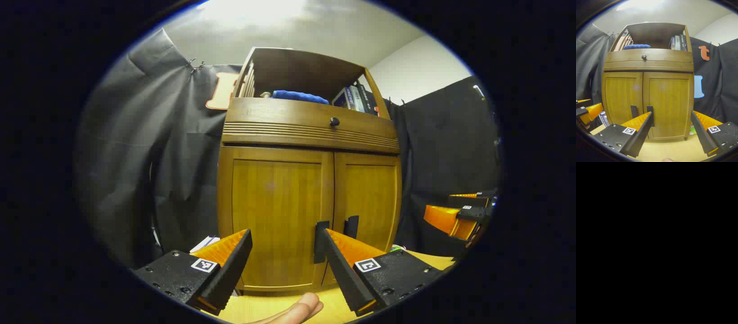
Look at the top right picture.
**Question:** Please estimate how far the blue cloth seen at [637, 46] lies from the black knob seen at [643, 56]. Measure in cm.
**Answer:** 13.3 cm.

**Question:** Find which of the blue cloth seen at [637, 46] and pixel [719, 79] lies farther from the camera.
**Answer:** Pixel [719, 79].

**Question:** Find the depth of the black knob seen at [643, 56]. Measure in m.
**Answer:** 0.350 m.

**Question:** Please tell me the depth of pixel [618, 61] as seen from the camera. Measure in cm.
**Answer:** 36.2 cm.

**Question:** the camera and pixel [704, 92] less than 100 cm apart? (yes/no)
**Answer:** Yes.

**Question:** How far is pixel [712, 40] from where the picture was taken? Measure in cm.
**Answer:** 101.7 cm.

